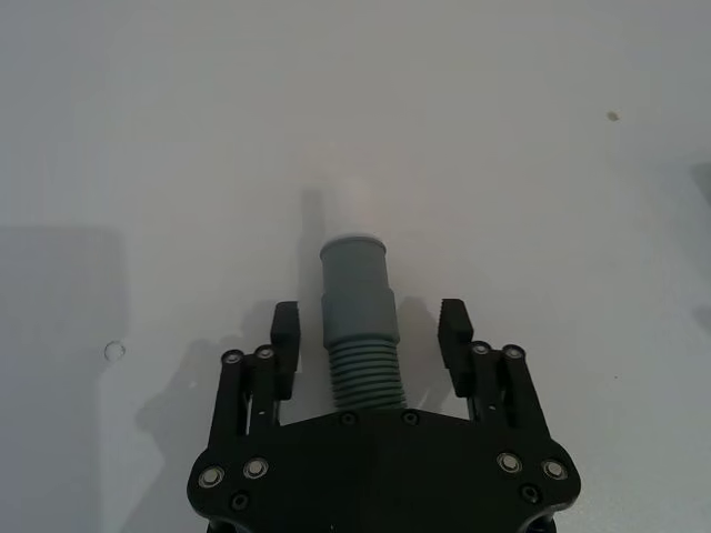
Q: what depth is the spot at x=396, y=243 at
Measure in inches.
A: around 7.9 inches
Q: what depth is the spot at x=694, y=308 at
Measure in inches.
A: around 7.9 inches
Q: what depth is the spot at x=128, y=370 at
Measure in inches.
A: around 6.6 inches
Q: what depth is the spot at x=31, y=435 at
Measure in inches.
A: around 6.1 inches
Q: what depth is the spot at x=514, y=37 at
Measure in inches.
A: around 10.3 inches
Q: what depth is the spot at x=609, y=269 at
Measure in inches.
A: around 8.0 inches
